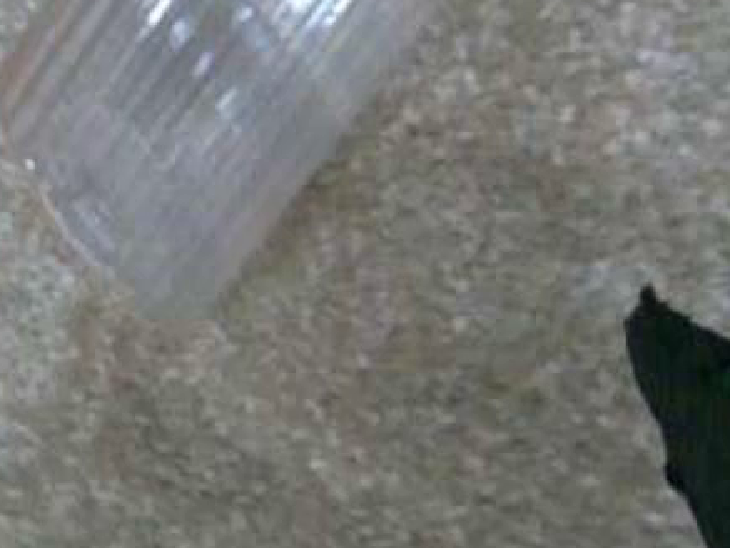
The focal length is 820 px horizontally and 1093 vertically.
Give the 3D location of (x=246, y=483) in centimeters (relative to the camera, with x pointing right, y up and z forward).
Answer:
(-2.5, -3.3, 16.9)

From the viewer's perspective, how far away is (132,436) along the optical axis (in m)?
0.18

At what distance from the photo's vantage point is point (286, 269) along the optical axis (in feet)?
0.56

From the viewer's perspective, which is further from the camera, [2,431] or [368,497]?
[2,431]

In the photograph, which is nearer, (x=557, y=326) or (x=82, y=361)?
(x=557, y=326)

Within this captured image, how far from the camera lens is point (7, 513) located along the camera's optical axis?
0.18 m

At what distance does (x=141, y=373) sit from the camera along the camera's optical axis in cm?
17.9

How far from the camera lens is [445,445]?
0.16 m

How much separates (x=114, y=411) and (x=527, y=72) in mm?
102

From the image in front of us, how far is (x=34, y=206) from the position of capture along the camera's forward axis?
193mm

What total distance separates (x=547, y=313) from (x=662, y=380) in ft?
0.12

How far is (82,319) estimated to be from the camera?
0.607 ft

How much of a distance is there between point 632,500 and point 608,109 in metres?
0.05

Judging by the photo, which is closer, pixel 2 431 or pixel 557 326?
pixel 557 326

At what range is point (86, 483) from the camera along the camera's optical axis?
0.590 ft

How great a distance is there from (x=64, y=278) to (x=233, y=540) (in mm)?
64

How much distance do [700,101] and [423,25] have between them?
0.05m

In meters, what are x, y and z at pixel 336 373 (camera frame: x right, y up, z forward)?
(-0.006, -0.015, 0.166)

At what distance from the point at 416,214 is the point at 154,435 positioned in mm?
67

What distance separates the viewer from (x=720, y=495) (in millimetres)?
109

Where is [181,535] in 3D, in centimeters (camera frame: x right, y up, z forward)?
(-4.0, -4.3, 17.2)
